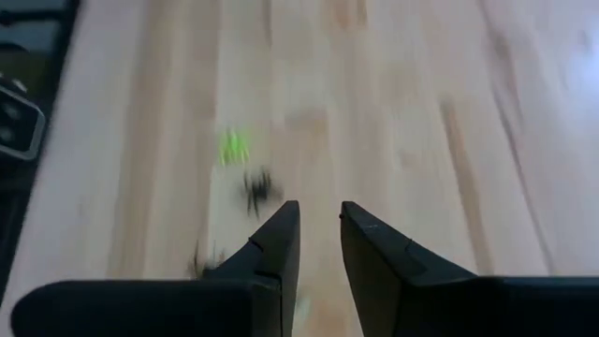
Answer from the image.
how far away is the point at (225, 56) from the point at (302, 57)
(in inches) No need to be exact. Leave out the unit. 3
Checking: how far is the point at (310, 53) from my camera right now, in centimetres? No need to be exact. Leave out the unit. 26
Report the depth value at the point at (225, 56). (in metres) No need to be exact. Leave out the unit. 0.27
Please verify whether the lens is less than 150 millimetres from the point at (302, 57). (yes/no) No
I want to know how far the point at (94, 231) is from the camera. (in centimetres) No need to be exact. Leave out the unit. 22
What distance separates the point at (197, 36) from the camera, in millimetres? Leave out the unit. 275
